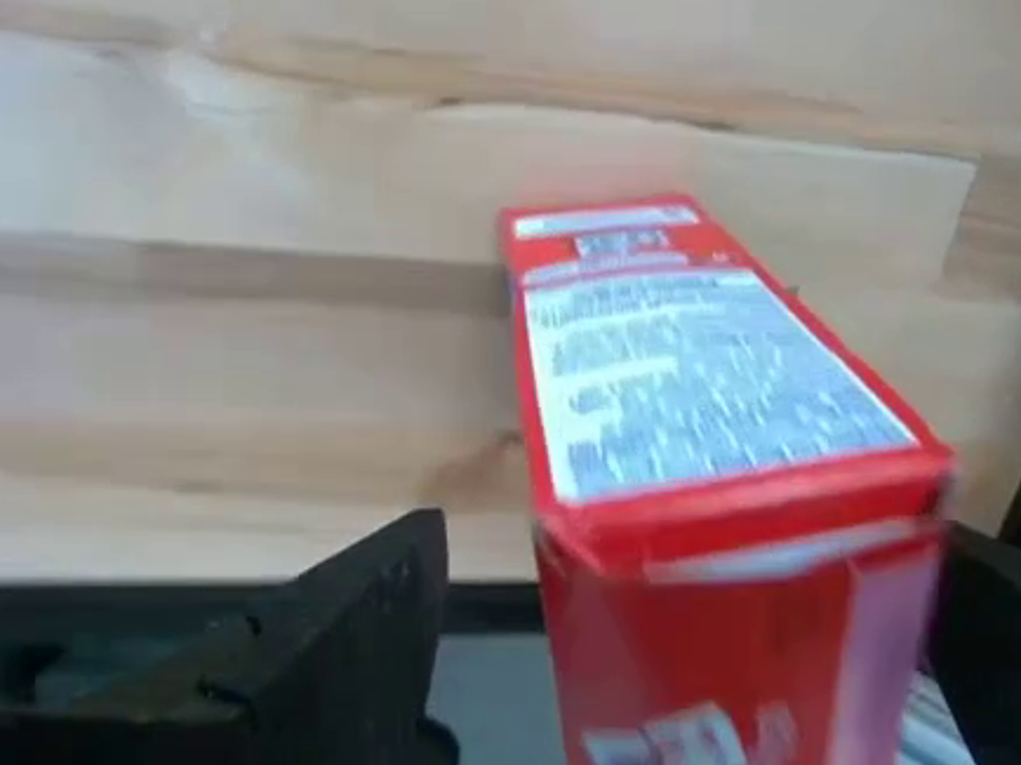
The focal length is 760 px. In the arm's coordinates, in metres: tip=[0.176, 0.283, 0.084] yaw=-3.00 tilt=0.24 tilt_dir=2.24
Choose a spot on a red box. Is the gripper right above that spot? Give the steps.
Red box: at (744, 471)
Going straight down, the gripper lands at: (685, 545)
Offset right in the image ≈ 0.001 m
Offset up in the image ≈ 0.026 m
Image right, in the arm's axes = (cos(yaw), sin(yaw)) = (cos(-3.00), sin(-3.00)) = (-0.990, -0.141)
Image up, in the arm's axes = (-sin(yaw), cos(yaw)) = (0.141, -0.990)
Move = offset right × image right + offset up × image up = 0.001 × (-0.990, -0.141) + 0.026 × (0.141, -0.990) = (0.003, -0.026) m
Goal = tip + move = (0.176, 0.283) + (0.003, -0.026) = (0.179, 0.257) m
Distance to move = √(0.003² + (-0.026)²) = 0.026 m
Lined up (within 0.02 m)? 0.026 ≥ 0.02, so no
